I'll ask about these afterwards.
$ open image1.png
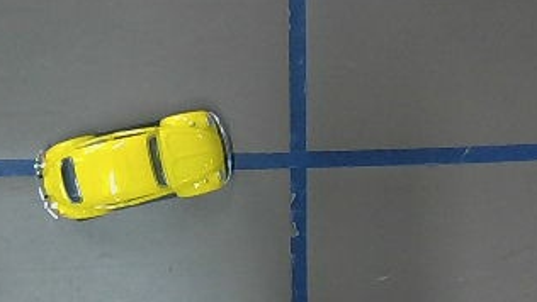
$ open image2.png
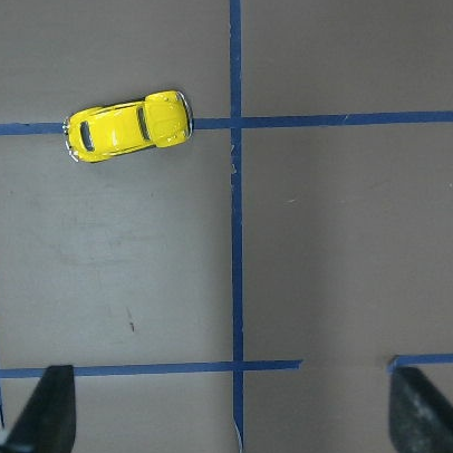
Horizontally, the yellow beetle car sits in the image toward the left.
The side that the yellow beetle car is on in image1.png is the left.
